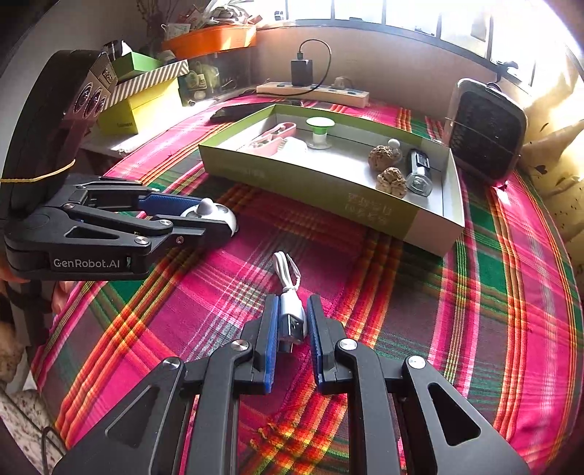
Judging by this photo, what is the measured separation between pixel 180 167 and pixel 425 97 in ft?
1.837

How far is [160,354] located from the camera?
10.9cm

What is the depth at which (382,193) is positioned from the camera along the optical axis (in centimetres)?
13.8

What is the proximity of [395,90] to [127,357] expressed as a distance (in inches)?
26.47

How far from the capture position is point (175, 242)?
11.5 centimetres

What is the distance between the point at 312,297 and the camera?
11.4 centimetres

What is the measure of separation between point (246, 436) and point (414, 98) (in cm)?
65.6

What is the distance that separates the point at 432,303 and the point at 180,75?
1.921 feet

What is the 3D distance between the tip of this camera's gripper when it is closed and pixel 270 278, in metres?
0.025

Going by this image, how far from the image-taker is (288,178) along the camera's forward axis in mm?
173

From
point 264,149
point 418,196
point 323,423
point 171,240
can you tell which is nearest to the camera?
point 323,423

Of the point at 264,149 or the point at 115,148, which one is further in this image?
the point at 115,148

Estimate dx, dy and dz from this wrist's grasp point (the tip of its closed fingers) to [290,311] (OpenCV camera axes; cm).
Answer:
(-0.1, -0.3, -1.9)

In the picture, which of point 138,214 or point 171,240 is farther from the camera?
point 138,214

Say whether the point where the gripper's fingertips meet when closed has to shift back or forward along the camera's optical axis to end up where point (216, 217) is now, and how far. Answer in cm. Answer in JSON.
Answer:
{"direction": "forward", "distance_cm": 2.3}

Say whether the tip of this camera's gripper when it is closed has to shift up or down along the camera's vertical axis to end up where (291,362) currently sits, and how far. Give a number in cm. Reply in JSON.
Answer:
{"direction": "down", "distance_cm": 2.6}

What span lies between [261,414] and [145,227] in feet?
0.367

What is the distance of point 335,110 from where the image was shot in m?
0.359

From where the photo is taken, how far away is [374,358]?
6.9cm

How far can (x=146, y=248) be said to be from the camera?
0.269 ft

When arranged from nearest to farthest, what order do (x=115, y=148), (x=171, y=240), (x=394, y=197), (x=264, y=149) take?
(x=171, y=240) → (x=394, y=197) → (x=264, y=149) → (x=115, y=148)

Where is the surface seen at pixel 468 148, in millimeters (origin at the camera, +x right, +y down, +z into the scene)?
(235, -127, 206)

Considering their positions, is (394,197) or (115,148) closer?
(394,197)

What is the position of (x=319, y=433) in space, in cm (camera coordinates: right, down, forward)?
(1.5, 9.5, 8.3)

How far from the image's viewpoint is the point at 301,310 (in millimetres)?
116

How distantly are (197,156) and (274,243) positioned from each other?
7.11 inches

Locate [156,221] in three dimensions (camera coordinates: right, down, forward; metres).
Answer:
(-0.071, -0.012, 0.104)
